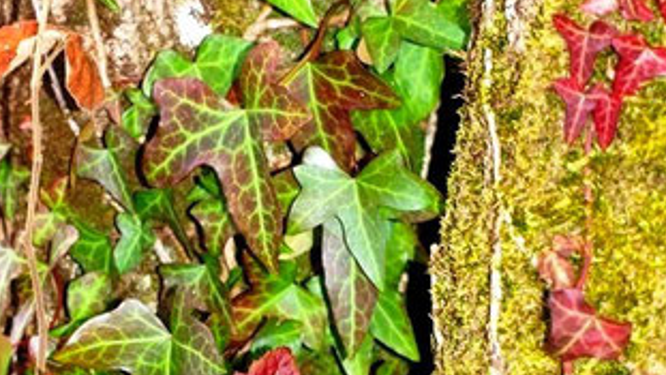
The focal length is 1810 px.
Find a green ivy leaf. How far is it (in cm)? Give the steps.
Location: (228, 142)
Endpoints: (204, 84), (266, 264)
Span in the image = √((266 - 204)² + (264 - 84)²) = 190 px
True span ≈ 5.7 cm
Distance from the camera = focal length · true span / span in the image = 1810 · 5.7 / 190 = 54.3 cm
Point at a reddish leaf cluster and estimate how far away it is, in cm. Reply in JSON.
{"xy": [630, 1], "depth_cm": 49.8}
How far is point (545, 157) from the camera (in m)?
0.51
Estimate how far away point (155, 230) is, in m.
0.58
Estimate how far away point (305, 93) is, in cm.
54.7
